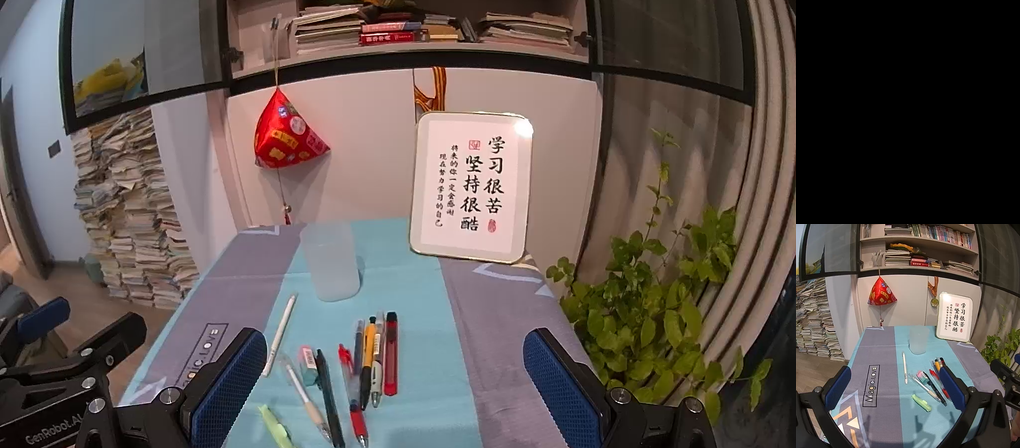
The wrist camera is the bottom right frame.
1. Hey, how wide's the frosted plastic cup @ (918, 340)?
74 millimeters.
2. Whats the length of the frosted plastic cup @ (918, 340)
116 millimeters.
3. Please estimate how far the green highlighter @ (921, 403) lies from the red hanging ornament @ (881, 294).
582 millimeters.
